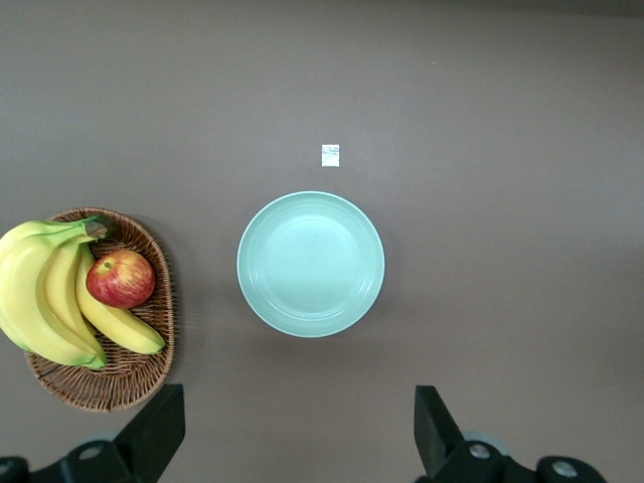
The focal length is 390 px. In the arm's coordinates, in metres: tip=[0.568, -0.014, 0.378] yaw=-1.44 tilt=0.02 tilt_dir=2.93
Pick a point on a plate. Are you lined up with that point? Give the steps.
Plate: at (311, 264)
Where the gripper would land: (320, 260)
Offset right in the image ≈ -0.013 m
Offset up in the image ≈ -0.004 m
Image right, in the arm's axes = (cos(yaw), sin(yaw)) = (cos(-1.44), sin(-1.44)) = (0.130, -0.991)
Image up, in the arm's axes = (-sin(yaw), cos(yaw)) = (0.991, 0.130)
Move = offset right × image right + offset up × image up = -0.013 × (0.130, -0.991) + (-0.004) × (0.991, 0.130) = (-0.006, 0.012) m
New position = tip + move = (0.568, -0.014) + (-0.006, 0.012) = (0.562, -0.002) m
Length of the move = √((-0.006)² + 0.012²) = 0.013 m
Lined up (within 0.02 m)? 0.013 < 0.02, so yes
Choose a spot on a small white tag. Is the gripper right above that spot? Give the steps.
Small white tag: at (330, 155)
Where the gripper would land: (320, 260)
Offset right in the image ≈ 0.017 m
Offset up in the image ≈ 0.145 m
Image right, in the arm's axes = (cos(yaw), sin(yaw)) = (cos(-1.44), sin(-1.44)) = (0.130, -0.991)
Image up, in the arm's axes = (-sin(yaw), cos(yaw)) = (0.991, 0.130)
Move = offset right × image right + offset up × image up = 0.017 × (0.130, -0.991) + 0.145 × (0.991, 0.130) = (0.146, 0.002) m
New position = tip + move = (0.568, -0.014) + (0.146, 0.002) = (0.714, -0.012) m
Length of the move = √(0.146² + 0.002²) = 0.146 m
Lined up (within 0.02 m)? 0.146 ≥ 0.02, so no
